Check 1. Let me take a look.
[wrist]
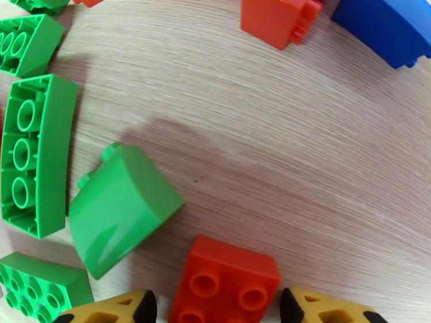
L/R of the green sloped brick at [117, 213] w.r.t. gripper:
left
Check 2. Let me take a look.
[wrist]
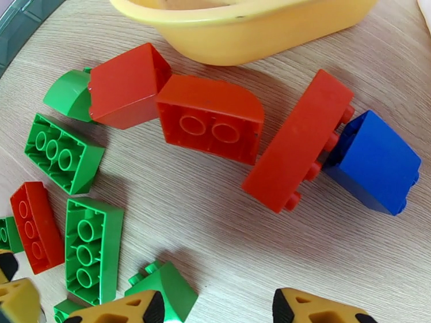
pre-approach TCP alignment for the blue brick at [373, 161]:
6.6 cm to the right and 5.3 cm up
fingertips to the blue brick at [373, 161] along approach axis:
2.3 cm
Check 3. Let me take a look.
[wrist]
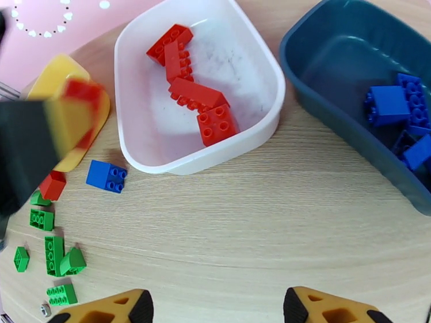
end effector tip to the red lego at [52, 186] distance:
34.4 cm
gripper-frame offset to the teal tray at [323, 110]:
8.7 cm to the right, 5.5 cm up and 12.8 cm forward
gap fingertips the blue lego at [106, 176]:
22.3 cm
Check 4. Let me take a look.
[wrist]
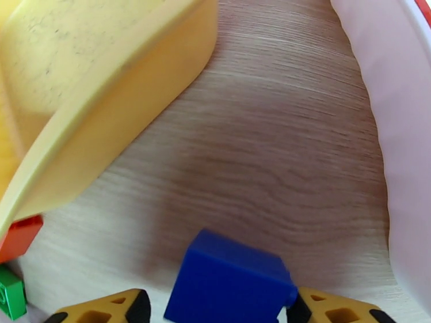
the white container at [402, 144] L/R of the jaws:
right
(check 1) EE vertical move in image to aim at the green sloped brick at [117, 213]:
up
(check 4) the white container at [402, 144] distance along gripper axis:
1.0 cm
